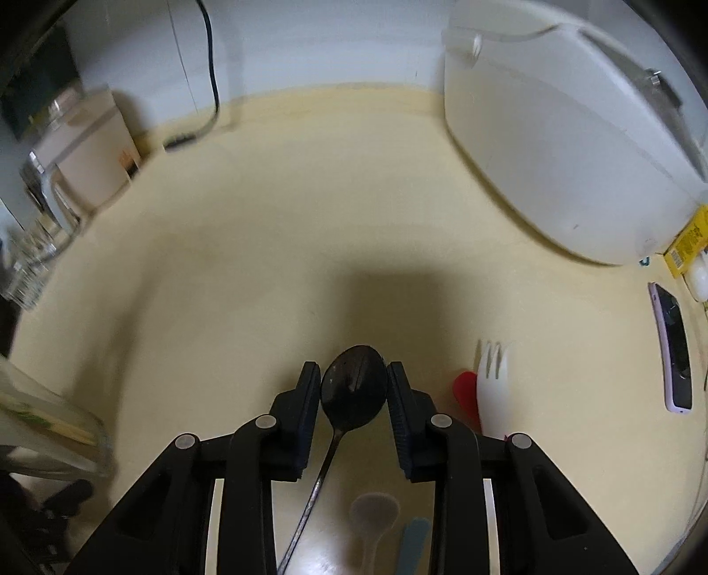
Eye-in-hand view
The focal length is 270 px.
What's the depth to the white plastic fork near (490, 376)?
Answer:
14.5cm
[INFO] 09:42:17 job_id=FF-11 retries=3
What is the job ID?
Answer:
FF-11
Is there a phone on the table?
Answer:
Yes, there is a phone on the table.
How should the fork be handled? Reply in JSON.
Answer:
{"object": "fork", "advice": "Grip it by the handle and avoid bending the tines."}
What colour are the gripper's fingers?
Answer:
The gripper's fingers are black.
